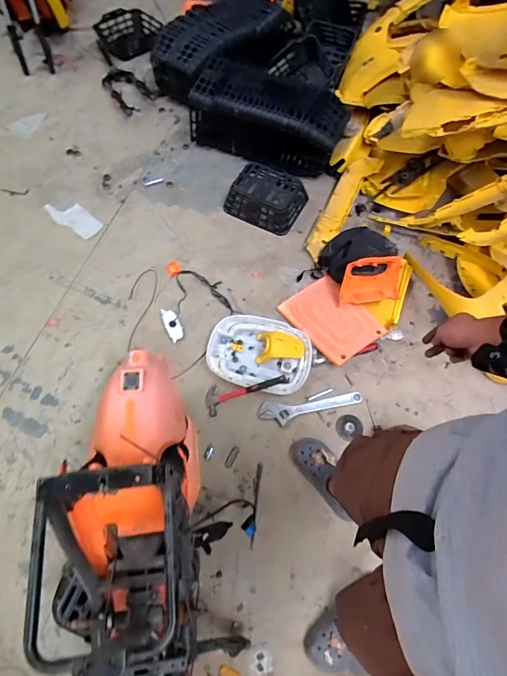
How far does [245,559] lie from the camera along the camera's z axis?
1124 millimetres

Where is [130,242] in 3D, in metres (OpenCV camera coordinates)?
(-0.496, -0.386, 1.601)

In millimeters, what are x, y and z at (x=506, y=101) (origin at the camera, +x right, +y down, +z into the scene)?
(909, -851, 1424)

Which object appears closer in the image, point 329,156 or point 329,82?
point 329,156

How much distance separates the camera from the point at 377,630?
0.541 m

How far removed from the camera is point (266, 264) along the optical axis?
61.71 inches

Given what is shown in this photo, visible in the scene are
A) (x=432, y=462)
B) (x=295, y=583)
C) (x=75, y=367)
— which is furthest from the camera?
(x=75, y=367)

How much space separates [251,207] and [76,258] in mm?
724

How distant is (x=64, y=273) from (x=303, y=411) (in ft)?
3.427

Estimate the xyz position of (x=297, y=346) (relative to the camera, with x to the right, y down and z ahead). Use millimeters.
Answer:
(152, 30, 1376)

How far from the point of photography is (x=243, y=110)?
1.645 m

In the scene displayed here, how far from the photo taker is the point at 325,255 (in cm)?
156.9

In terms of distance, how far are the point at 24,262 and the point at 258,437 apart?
1.158m

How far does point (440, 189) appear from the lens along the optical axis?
1638 millimetres

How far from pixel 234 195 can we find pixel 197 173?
1.003 ft

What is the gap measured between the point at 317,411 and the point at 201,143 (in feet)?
4.438

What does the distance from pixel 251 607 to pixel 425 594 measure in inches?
33.48

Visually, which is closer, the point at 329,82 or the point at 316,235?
the point at 316,235

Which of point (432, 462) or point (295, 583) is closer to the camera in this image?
point (432, 462)

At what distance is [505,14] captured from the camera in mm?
1588

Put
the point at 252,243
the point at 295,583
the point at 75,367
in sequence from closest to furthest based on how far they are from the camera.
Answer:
the point at 295,583, the point at 75,367, the point at 252,243

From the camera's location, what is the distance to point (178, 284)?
151.7 cm

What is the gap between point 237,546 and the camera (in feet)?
3.726
